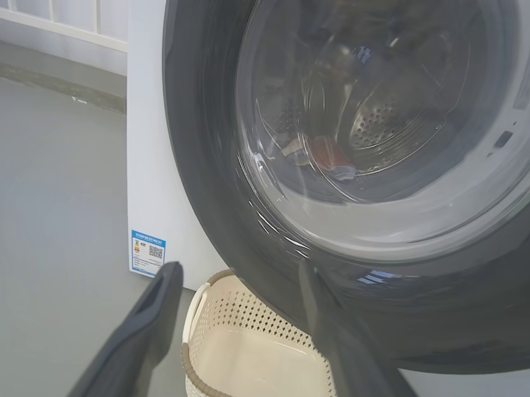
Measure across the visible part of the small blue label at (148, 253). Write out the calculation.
Physical size: about 6.6 cm
Opposite edges: (131, 251), (164, 255)
Size in the image = sqrt((164 - 131)^2 + (255 - 251)^2) = 33 px
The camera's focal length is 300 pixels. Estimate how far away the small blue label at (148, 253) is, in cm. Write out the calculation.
Depth = focal length * physical size / size in the image = 300 * 6.6 / 33 = 60.0 cm
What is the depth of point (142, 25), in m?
0.353
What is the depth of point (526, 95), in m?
0.332
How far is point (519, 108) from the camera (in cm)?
34.3
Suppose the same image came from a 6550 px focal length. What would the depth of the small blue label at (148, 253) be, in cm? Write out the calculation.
Depth = focal length * physical size / size in the image = 6550 * 6.6 / 33 = 1310.0 cm
